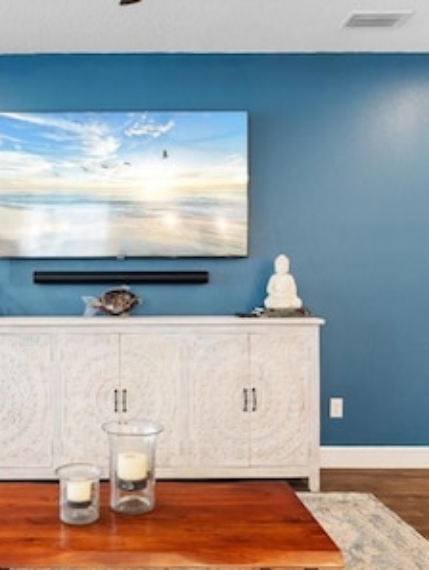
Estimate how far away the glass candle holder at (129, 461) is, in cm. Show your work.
Endpoints: (132, 420), (132, 514)
Physical size: about 30.5 cm
Size in the image = 514 - 420 = 94 px
Focal length: about 600 px
Distance = focal length * physical size / size in the image = 600 * 30.5 / 94 = 194.7 cm
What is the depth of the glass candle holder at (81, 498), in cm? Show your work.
Endpoints: (78, 462), (78, 525)
Physical size: about 19.0 cm
Size in the image = 525 - 462 = 63 px
Distance = focal length * physical size / size in the image = 600 * 19.0 / 63 = 181.0 cm
